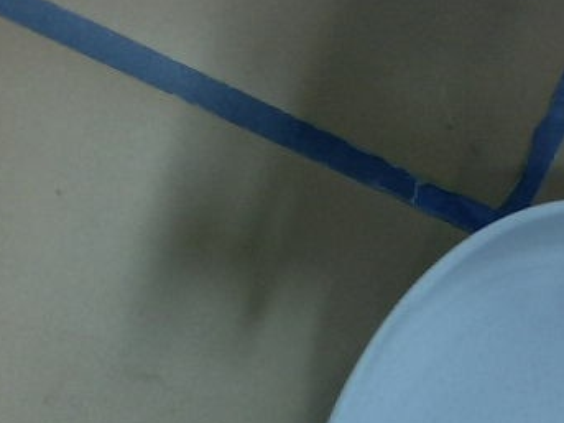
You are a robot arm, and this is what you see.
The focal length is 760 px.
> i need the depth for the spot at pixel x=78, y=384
24.7 centimetres
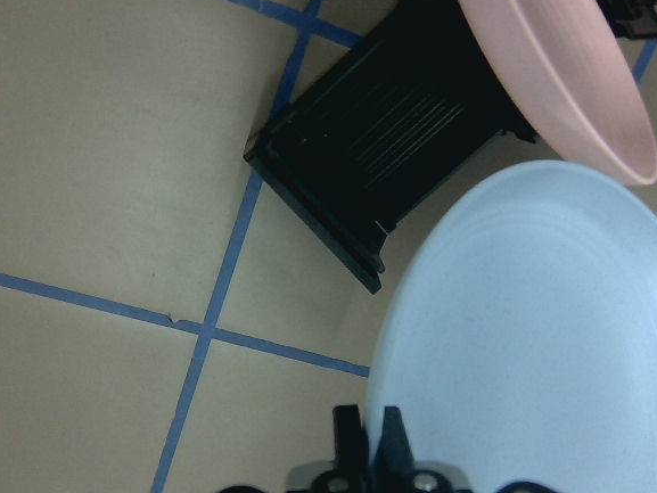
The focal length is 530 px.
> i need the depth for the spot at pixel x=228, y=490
10.8 centimetres
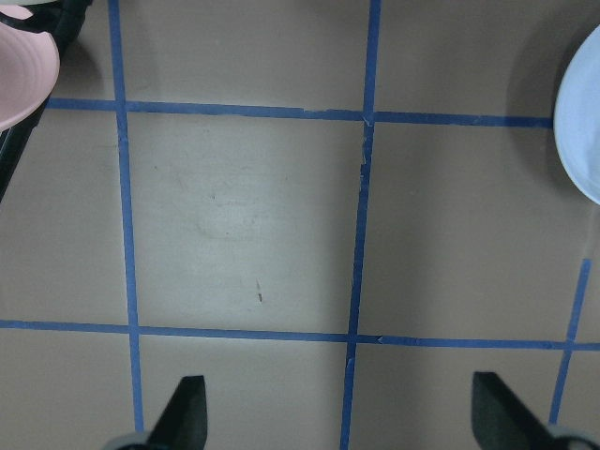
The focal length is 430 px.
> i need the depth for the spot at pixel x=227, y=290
47.4 centimetres
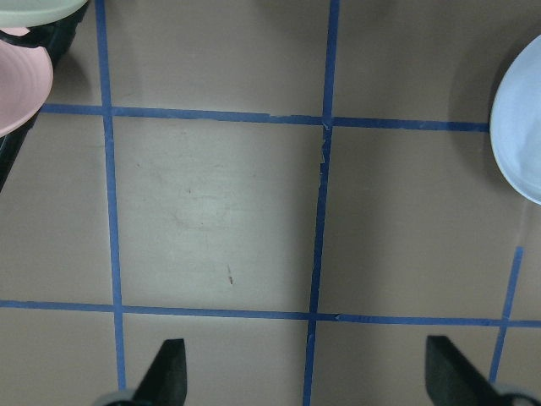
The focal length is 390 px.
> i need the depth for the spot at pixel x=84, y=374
51.5 centimetres
